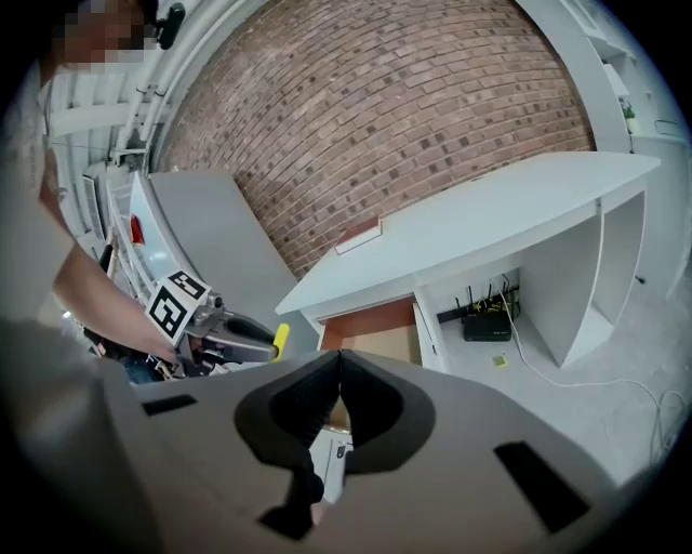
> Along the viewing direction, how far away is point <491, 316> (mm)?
Close to 712 millimetres.
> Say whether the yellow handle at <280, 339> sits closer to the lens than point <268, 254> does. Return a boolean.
true
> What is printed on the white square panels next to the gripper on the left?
Black marker patterns
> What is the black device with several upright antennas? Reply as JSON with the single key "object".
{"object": "router"}
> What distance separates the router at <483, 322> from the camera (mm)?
Maybe 715 millimetres.
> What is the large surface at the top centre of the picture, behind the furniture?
It is a brick wall.
